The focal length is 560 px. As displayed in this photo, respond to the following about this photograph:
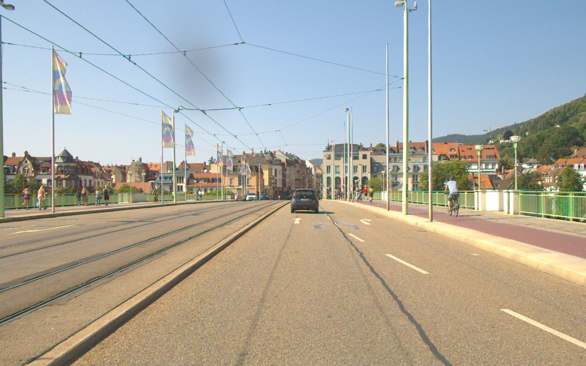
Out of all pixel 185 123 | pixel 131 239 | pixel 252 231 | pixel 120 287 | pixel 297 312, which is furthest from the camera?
pixel 185 123

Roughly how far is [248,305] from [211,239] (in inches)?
338

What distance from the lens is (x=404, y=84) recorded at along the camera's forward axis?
94.3ft

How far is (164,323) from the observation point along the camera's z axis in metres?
6.32

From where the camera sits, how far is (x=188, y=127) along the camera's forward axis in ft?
243

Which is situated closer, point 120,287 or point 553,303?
point 553,303

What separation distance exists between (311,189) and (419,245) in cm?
1963

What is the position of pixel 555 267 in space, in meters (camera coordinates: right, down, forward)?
(4.74, 1.46, 10.05)

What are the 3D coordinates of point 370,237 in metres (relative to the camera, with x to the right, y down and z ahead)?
(2.43, 1.63, 17.52)

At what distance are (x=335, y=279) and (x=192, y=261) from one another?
310 centimetres

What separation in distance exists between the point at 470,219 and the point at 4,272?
690 inches

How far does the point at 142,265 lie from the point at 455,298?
18.6ft

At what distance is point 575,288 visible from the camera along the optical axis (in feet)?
28.3

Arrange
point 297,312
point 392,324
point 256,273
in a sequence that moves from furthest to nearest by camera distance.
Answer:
point 256,273 > point 297,312 > point 392,324

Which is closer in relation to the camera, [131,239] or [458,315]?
[458,315]

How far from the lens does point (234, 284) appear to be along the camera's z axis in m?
8.87

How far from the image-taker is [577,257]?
1067 centimetres

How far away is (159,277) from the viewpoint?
29.5 ft

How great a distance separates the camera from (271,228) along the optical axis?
21.0 metres

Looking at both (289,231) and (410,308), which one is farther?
(289,231)

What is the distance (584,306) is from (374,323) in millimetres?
3070

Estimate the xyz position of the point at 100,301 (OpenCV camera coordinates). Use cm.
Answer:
(-243, 143, 707)

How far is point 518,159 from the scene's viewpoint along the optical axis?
25.9m
